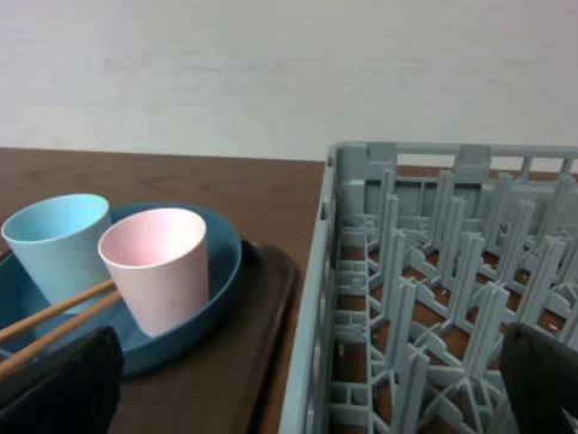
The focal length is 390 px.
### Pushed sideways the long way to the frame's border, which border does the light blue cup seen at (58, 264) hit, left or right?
right

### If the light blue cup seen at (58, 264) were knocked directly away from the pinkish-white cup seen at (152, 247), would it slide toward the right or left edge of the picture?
left

